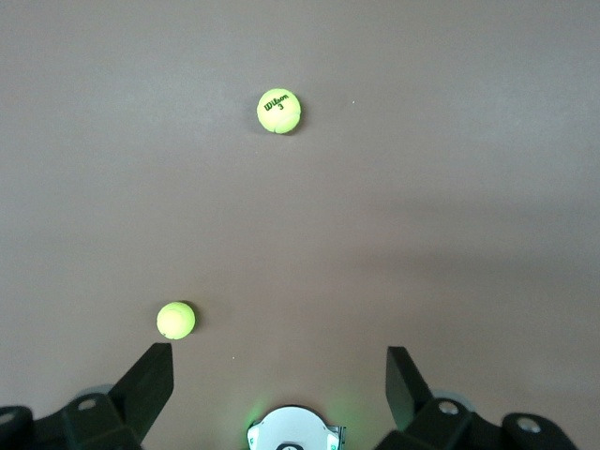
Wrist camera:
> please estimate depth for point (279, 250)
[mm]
Its depth is about 669 millimetres.
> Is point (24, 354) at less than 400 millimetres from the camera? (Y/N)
N.
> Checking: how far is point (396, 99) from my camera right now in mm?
It's roughly 601 millimetres from the lens.
